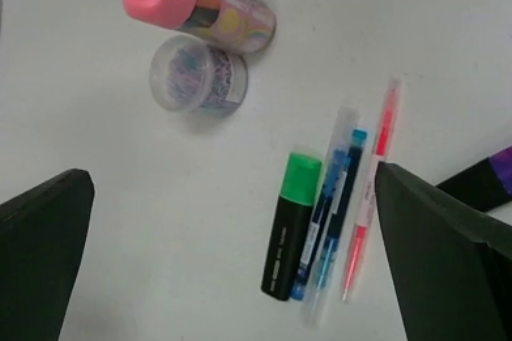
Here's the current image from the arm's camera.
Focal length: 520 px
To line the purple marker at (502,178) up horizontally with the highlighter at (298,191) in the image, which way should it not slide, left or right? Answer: right
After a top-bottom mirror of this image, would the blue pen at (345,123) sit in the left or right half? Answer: right
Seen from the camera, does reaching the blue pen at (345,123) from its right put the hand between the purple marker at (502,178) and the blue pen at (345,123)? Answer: yes
